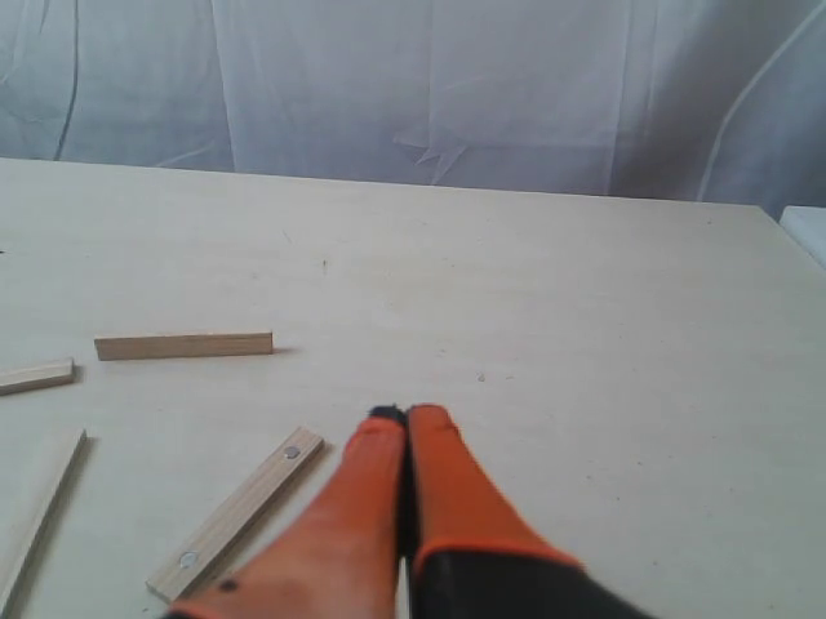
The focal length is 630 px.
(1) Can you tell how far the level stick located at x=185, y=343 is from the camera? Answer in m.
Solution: 0.419
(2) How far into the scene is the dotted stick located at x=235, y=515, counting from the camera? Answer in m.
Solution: 0.317
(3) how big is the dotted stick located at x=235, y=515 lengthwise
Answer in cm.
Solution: 11.0
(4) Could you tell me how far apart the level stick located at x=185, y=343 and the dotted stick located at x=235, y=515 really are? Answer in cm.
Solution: 14.1
